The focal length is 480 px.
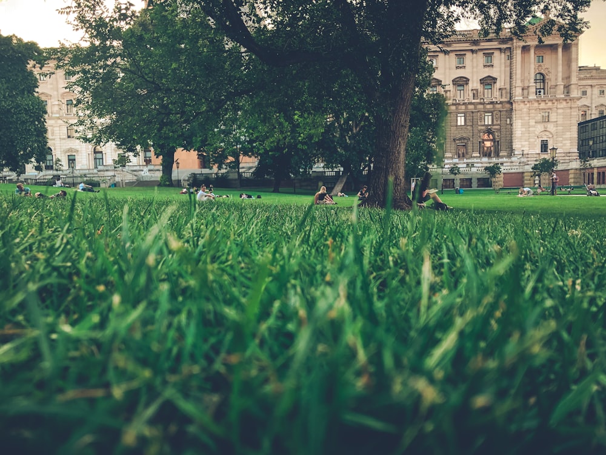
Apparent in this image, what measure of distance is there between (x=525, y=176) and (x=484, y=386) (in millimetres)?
85929

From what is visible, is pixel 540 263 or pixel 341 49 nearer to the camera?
pixel 540 263

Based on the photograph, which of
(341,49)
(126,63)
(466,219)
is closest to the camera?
(466,219)

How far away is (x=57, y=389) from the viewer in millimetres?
766

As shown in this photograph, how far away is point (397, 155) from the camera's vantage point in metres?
15.0

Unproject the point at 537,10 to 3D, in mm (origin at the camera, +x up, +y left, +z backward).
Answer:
(7258, -7845, -15914)

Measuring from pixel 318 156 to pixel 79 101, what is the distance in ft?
74.4

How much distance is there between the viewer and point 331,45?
13938 mm

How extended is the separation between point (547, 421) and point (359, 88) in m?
16.8

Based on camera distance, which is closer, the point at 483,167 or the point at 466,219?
the point at 466,219

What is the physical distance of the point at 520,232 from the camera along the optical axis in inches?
126

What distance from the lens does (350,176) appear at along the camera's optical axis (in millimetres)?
56812

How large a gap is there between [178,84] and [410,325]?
16340mm

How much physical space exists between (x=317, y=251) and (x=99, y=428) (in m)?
1.53

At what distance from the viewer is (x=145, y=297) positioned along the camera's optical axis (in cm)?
102

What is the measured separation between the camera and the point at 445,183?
77.3m

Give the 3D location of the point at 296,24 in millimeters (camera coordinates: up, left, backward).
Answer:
(6493, 223, -15258)

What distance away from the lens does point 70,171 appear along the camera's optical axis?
2881 inches

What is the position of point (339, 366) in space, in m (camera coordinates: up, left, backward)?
(-0.18, -0.05, -0.62)

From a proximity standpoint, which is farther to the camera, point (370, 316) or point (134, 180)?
point (134, 180)

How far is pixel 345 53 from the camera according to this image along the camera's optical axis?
46.1 feet

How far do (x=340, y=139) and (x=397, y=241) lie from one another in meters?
42.5

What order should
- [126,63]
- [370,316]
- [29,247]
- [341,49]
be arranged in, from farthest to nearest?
[126,63] > [341,49] > [29,247] > [370,316]
